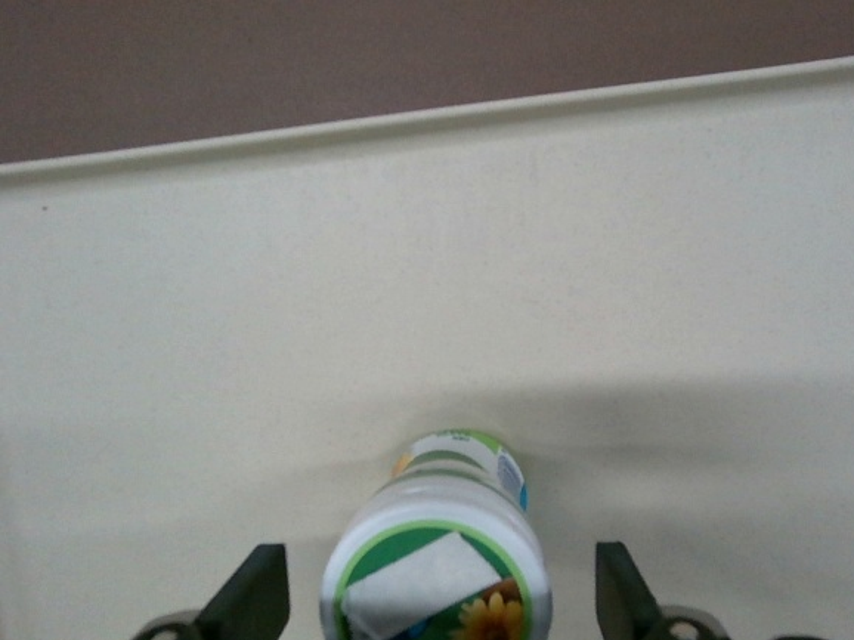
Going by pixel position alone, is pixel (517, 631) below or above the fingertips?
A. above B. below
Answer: B
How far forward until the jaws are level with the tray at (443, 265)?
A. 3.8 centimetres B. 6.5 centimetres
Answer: B
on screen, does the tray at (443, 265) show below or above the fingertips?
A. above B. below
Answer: A
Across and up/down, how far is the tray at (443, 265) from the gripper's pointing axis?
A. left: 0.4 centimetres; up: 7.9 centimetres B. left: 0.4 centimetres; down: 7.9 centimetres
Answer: A
